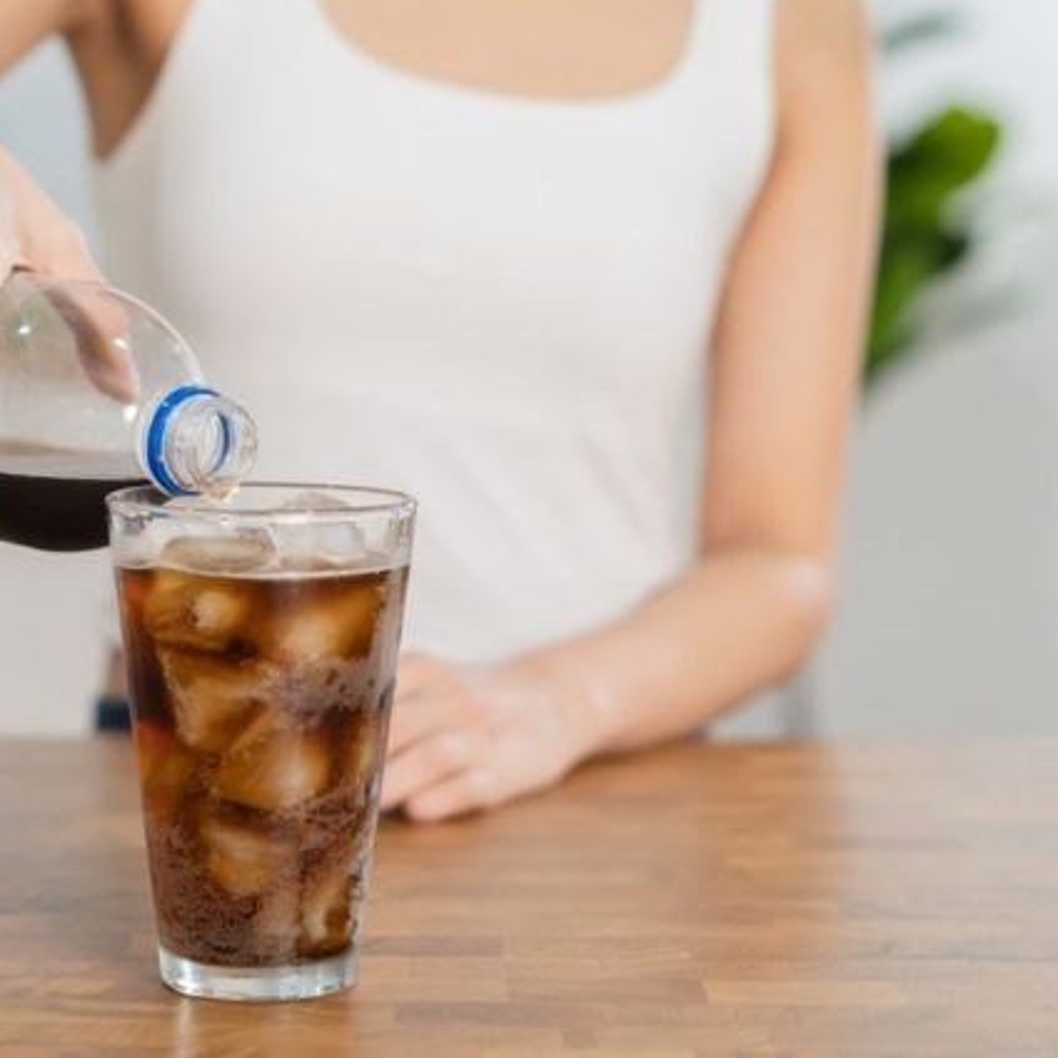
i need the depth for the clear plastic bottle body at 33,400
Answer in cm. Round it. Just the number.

128

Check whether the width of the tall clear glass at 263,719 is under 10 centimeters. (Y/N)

Y

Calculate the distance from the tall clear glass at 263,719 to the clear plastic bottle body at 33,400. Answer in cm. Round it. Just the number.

19

